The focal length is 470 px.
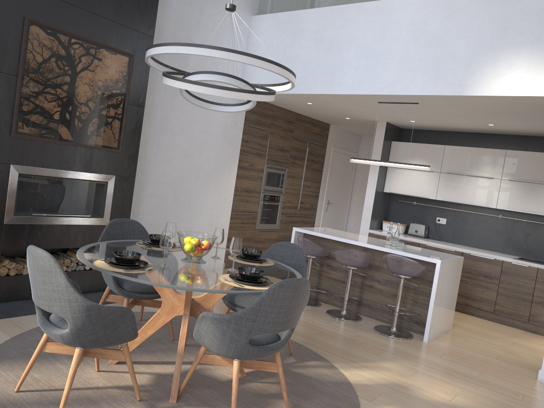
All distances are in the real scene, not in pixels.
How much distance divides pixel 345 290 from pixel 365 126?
11.9ft

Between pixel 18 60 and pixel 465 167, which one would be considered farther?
pixel 465 167

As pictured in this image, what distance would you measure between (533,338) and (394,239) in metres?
2.09

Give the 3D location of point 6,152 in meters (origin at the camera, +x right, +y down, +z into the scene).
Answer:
(-2.22, -0.43, 3.94)

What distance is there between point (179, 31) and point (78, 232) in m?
2.62

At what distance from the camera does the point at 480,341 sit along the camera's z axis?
5.08 meters

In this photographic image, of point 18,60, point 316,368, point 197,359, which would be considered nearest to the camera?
point 197,359

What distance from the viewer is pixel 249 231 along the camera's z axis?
7074mm

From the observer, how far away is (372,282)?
5.37 meters

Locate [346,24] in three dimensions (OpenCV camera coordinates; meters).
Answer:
(0.87, -2.09, 5.50)

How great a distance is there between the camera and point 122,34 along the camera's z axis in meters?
4.60

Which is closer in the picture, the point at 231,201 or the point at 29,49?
the point at 29,49

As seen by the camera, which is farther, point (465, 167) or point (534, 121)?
point (465, 167)

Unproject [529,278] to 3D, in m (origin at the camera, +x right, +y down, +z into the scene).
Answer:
(3.18, 0.92, 5.82)

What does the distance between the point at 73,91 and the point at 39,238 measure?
137 cm

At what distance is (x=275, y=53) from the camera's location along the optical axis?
6.13 metres

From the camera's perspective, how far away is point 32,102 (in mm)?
4024

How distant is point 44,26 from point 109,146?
47.0 inches

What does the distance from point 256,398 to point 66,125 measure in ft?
9.62

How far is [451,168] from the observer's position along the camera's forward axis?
6732mm

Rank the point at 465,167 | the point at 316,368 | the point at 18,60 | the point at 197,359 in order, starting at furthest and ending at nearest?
the point at 465,167
the point at 18,60
the point at 316,368
the point at 197,359

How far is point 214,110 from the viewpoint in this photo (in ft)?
11.2

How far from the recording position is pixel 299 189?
7928 mm
